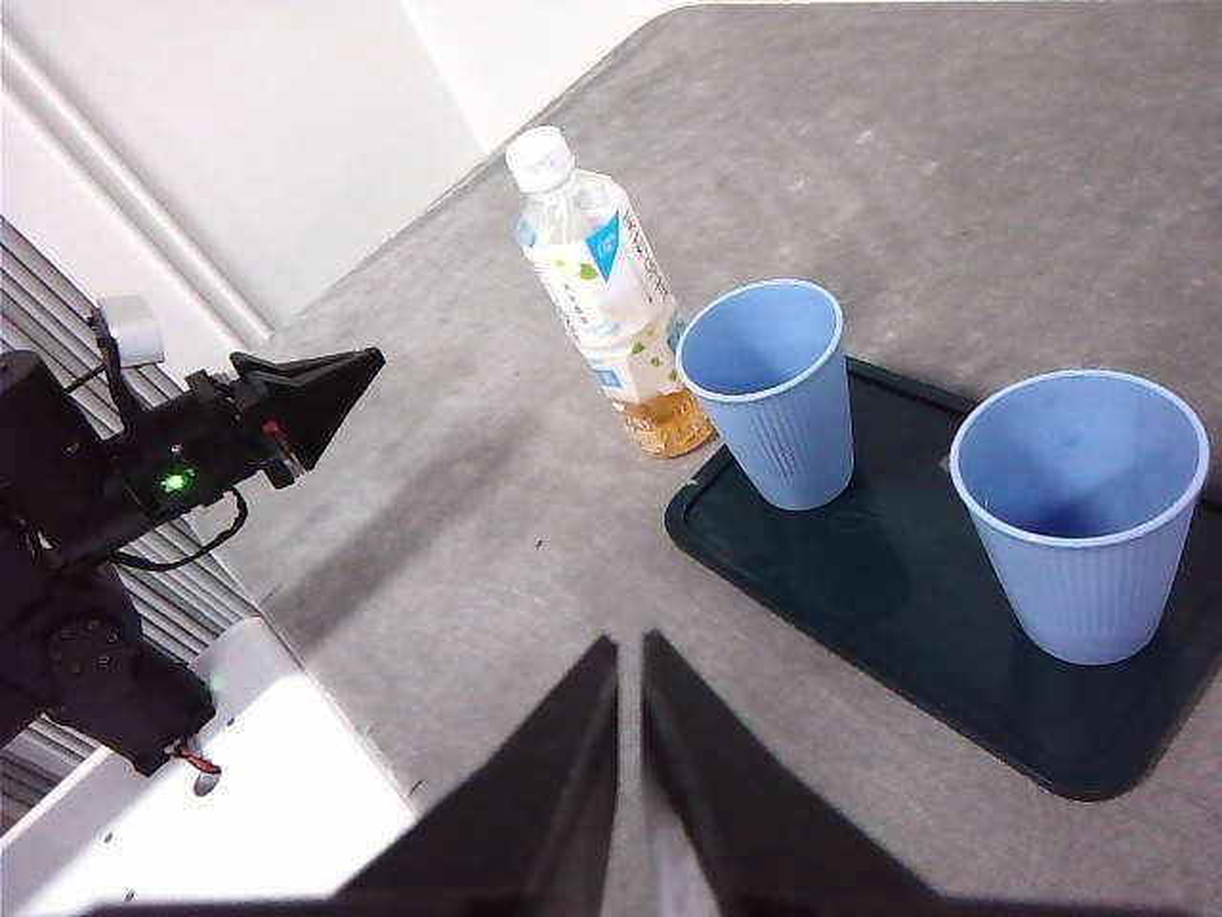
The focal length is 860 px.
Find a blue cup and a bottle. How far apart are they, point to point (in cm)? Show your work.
Blue cup: pixel (760, 354), depth ~ 46.0 cm
Bottle: pixel (583, 243), depth ~ 42.9 cm
Offset across the image ~ 10.7 cm
Depth offset = 46.0 - 42.9 = 3.1 cm
Straight-line distance = sqrt(offset across the image**2 + depth offset**2) = sqrt(10.7**2 + 3.1**2) = 11.1 cm
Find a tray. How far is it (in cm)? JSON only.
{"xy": [881, 572], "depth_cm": 42.9}
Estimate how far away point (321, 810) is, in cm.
47.2
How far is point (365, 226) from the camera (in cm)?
152.9
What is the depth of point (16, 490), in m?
0.416
